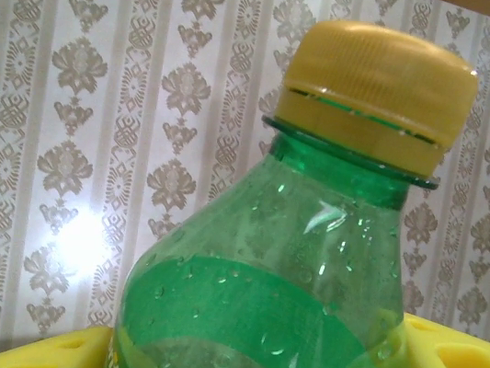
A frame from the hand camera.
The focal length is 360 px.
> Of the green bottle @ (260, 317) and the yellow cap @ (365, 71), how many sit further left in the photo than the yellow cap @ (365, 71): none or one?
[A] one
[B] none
A
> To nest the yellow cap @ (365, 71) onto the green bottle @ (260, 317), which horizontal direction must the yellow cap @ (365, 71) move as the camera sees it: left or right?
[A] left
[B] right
A
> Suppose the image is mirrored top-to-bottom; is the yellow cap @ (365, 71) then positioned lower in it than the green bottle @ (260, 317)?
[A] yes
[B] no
A
